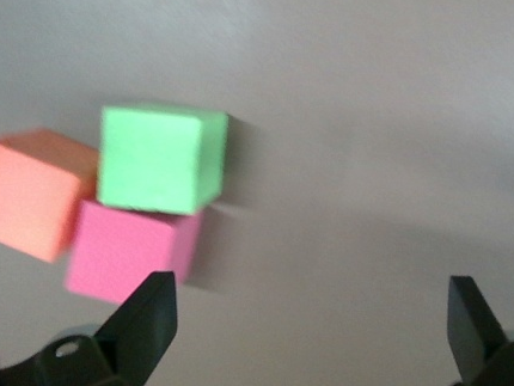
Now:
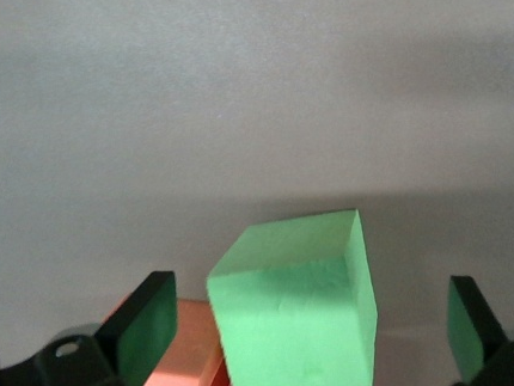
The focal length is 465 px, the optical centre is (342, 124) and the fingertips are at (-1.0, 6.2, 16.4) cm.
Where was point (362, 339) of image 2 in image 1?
[197, 178]
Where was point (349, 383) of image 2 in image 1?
[180, 205]
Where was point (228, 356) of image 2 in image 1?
[104, 166]
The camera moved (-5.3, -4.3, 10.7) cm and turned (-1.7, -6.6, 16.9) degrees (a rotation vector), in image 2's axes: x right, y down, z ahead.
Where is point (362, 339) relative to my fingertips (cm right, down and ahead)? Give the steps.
Same point in image 1: (197, 178)
Lens distortion: small
Corrected for the turn = (197, 178) rotated by (1.7, 6.6, -16.9) degrees = (273, 194)
Disparity in y = 194 - 339 = -145 px
Pixels from centre = 194 - 124 = 70 px
Depth = (focal length · move down - pixels from centre · move ahead) / disparity = (465 · (-4.3) - 70 · 10.7) / (-145) = (-1999.5 - 749) / (-145) = -2748.5 / (-145) = 19.0 cm
Right of the camera = (x - centre x) · depth / focal length = (362 - 342) · 19.0 / 465 = 0.8 cm
Down from the camera = (y - centre y) · depth / focal length = (339 - 124) · 19.0 / 465 = 8.8 cm
Offset = (right, down, depth) - fingertips = (0.8, 8.8, 19.0) - (-1.0, 6.2, 16.4) = (1.8, 2.6, 2.6) cm
Between the fingers? no
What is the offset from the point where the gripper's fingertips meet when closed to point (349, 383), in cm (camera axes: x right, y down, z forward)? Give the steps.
Same point in image 1: (180, 205)
Lens distortion: small
Corrected for the turn = (180, 205) rotated by (1.7, 6.6, -16.9) degrees = (265, 223)
Disparity in y = 223 - 383 = -160 px
Pixels from centre = 223 - 124 = 99 px
Depth = (focal length · move down - pixels from centre · move ahead) / disparity = (465 · (-4.3) - 99 · 10.7) / (-160) = (-1999.5 - 1059.3) / (-160) = -3058.8 / (-160) = 19.1 cm
Right of the camera = (x - centre x) · depth / focal length = (349 - 342) · 19.1 / 465 = 0.3 cm
Down from the camera = (y - centre y) · depth / focal length = (383 - 124) · 19.1 / 465 = 10.6 cm
Offset = (right, down, depth) - fingertips = (0.3, 10.6, 19.1) - (-1.0, 6.2, 16.4) = (1.3, 4.4, 2.7) cm
Between the fingers? no
